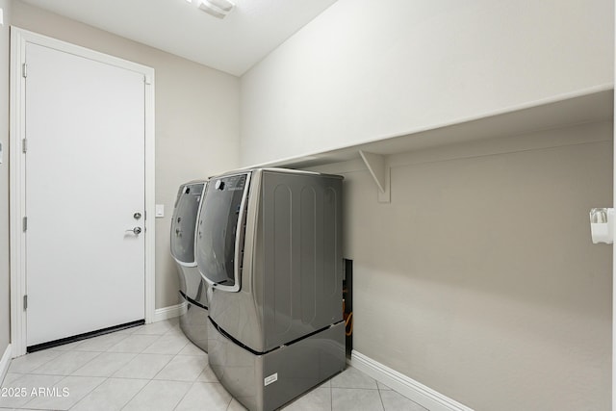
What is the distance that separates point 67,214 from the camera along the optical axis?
7.20ft

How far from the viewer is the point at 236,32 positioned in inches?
93.4

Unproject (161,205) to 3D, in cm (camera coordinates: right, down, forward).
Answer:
(-145, 0, 266)

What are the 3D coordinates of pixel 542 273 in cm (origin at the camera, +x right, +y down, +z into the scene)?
(96, 28, 111)

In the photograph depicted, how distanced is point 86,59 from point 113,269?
1.81 meters

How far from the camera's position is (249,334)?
1.44m

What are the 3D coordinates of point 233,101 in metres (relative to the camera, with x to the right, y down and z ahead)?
(-0.88, -1.23, 3.18)

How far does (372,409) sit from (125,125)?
2.90 meters

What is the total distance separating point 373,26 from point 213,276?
6.07ft

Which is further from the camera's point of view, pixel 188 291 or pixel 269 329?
pixel 188 291

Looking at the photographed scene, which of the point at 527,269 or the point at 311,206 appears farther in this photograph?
the point at 311,206

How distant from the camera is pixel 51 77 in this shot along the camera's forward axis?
2.13 m

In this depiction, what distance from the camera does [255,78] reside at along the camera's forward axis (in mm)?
2936

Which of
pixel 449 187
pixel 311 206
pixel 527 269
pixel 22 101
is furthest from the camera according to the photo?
pixel 22 101

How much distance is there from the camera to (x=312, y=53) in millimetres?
2195

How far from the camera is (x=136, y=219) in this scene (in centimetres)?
252

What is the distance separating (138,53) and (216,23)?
2.91 feet

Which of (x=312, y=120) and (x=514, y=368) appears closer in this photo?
(x=514, y=368)

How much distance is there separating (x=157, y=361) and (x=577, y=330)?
92.9 inches

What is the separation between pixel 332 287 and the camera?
1.77 meters

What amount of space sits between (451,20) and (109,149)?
2715 mm

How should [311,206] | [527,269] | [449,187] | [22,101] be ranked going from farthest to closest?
[22,101] → [311,206] → [449,187] → [527,269]

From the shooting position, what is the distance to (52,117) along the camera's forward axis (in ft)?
7.00
